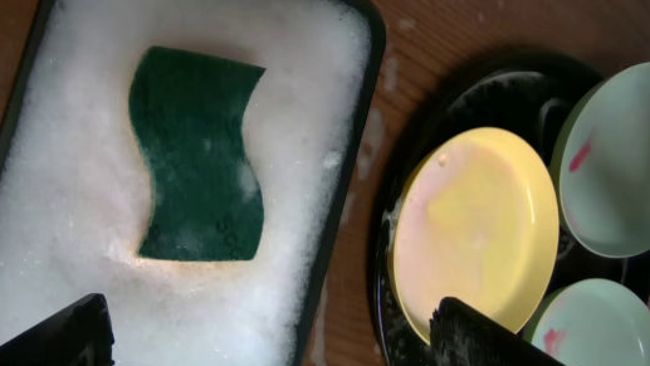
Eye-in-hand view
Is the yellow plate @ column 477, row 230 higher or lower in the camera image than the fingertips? higher
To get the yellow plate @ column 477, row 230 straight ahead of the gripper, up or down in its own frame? down
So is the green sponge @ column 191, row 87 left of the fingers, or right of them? left
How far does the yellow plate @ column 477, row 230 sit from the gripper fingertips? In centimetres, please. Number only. 30.6
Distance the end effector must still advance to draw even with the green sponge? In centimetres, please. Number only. 14.8
